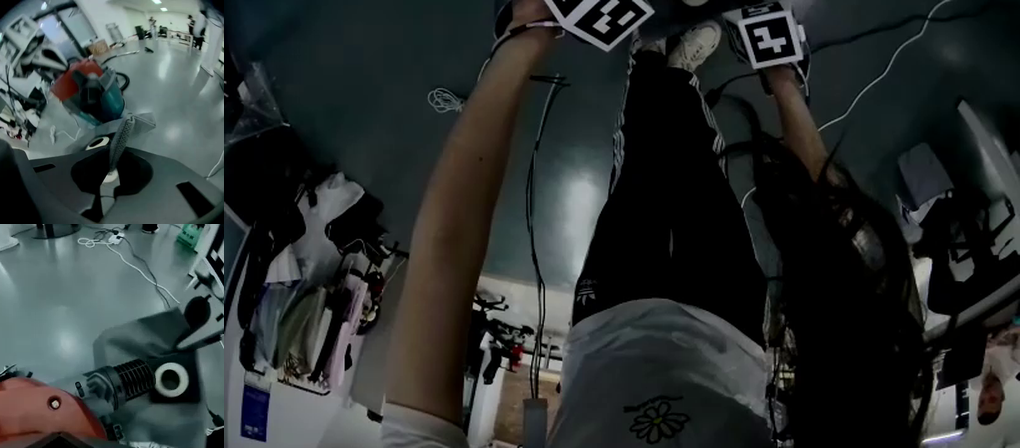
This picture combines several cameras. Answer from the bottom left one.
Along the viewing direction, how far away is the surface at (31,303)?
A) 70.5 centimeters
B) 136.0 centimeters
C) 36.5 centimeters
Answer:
A)
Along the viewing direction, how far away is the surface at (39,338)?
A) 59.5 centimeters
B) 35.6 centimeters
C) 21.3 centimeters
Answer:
A)
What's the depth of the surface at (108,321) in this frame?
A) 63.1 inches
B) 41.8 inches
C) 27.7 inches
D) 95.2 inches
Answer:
C)
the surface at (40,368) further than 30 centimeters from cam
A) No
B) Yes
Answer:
B)
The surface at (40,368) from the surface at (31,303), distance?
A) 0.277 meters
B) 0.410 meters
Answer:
B)
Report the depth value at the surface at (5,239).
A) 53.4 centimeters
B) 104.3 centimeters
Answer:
B)
